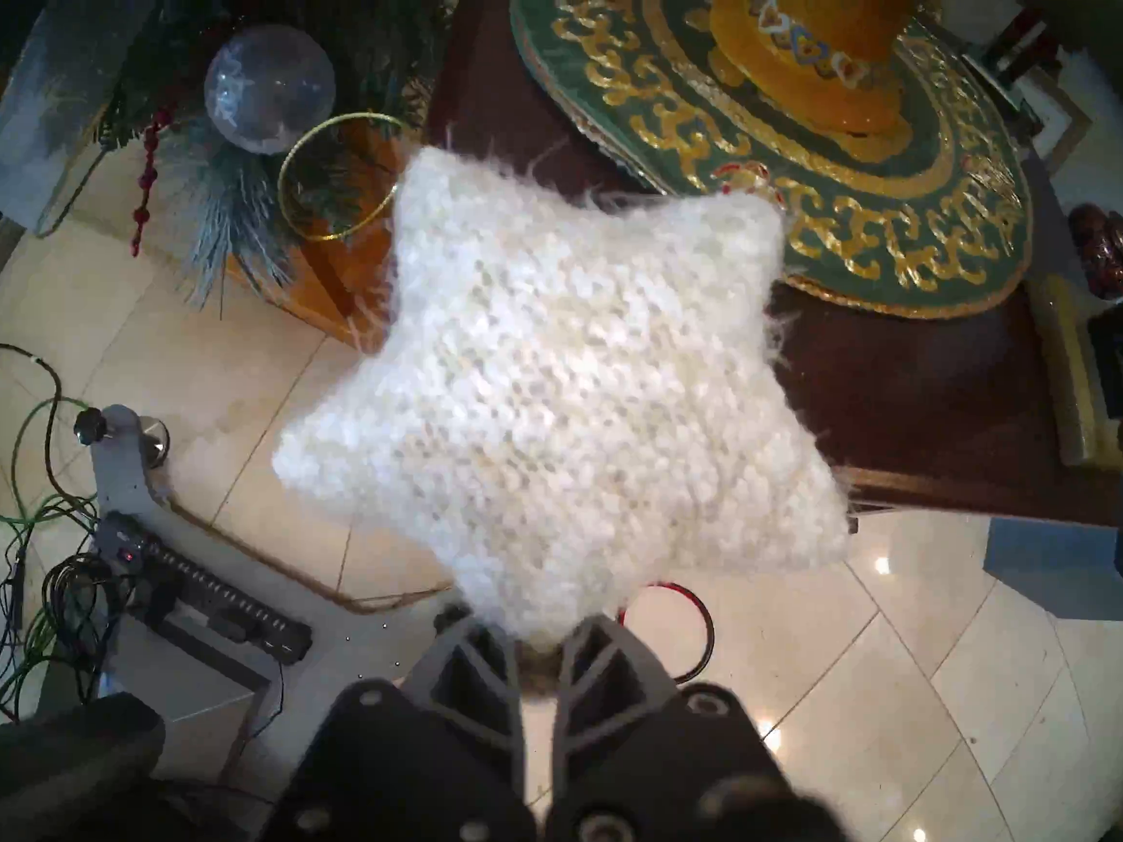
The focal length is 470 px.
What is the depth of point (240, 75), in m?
0.204
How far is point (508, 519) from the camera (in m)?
0.082
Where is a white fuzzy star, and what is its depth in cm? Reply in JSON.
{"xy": [570, 396], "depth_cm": 7.7}
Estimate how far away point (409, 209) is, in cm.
8.7
